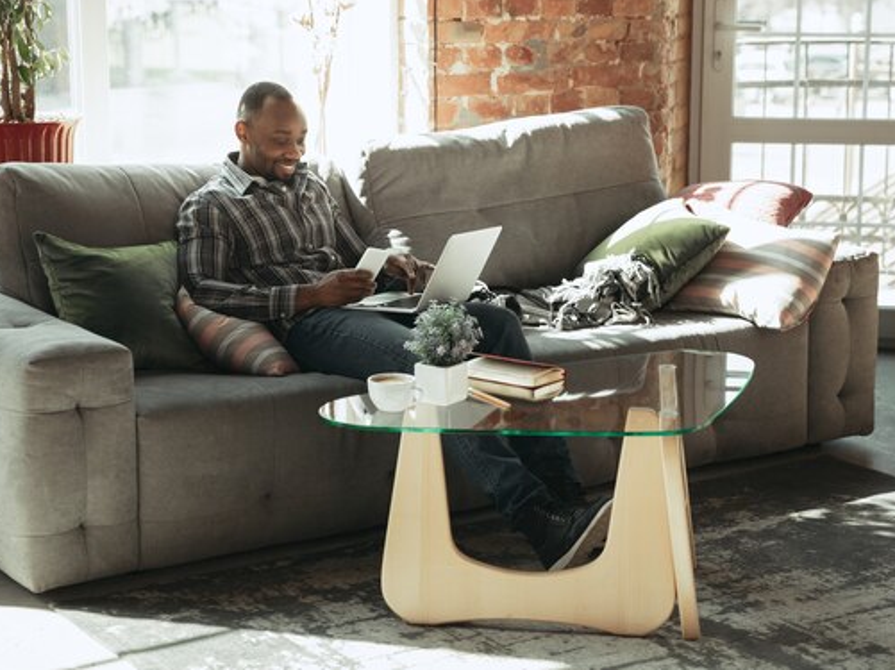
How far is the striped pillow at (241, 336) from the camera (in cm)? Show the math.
Edge pixels: (174, 308), (298, 368)
True size ≈ 33.7 cm
Apparent size = √((298 − 174)² + (368 − 308)²) = 138 px
Focal length ≈ 1600 px
Depth = focal length × true size ÷ apparent size = 1600 × 33.7 ÷ 138 = 390.7 cm
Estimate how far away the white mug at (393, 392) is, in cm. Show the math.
Edge pixels: (367, 391), (415, 391)
True size ≈ 9.9 cm
Apparent size = 415 − 367 = 48 px
Depth = focal length × true size ÷ apparent size = 1600 × 9.9 ÷ 48 = 330.0 cm
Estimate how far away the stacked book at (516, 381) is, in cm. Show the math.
Edge pixels: (467, 372), (564, 386)
True size ≈ 20.4 cm
Apparent size = √((564 − 467)² + (386 − 372)²) = 98 px
Depth = focal length × true size ÷ apparent size = 1600 × 20.4 ÷ 98 = 333.1 cm
